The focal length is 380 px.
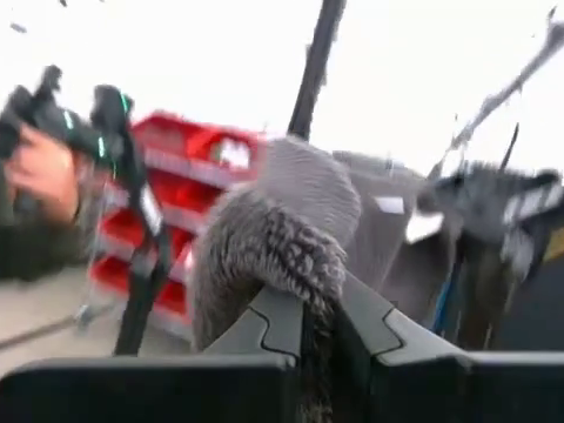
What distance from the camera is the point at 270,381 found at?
3.4 centimetres

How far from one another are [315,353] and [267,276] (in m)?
0.020

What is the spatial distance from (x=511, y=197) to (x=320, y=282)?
0.363 m

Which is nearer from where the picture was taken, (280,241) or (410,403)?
(410,403)

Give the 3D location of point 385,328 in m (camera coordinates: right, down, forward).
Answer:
(0.018, 0.020, 0.066)

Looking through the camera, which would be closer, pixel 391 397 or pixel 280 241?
pixel 391 397

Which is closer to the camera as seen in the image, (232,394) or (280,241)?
(232,394)

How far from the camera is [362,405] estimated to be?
0.065m

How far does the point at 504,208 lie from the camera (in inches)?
14.59

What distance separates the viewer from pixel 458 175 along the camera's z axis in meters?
0.413

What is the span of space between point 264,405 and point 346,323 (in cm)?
3.9

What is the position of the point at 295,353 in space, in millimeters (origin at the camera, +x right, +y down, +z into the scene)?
(2, 22, 58)

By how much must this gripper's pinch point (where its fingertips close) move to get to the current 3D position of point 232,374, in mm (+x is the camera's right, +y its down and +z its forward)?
(-13, -4, -75)

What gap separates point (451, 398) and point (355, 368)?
0.031 metres

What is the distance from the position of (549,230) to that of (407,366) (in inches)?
14.73

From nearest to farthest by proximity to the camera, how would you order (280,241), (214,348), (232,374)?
1. (232,374)
2. (214,348)
3. (280,241)

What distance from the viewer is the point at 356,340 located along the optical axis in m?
0.067

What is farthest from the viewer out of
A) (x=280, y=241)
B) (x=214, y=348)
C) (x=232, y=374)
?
(x=280, y=241)

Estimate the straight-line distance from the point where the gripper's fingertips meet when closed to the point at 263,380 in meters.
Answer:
0.076

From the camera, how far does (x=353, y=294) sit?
0.081m

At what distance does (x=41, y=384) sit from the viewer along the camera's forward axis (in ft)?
0.112

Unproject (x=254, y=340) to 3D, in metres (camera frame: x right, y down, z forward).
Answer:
(-0.005, 0.021, 0.062)

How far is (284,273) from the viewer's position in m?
0.087

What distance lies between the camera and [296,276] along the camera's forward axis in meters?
0.087
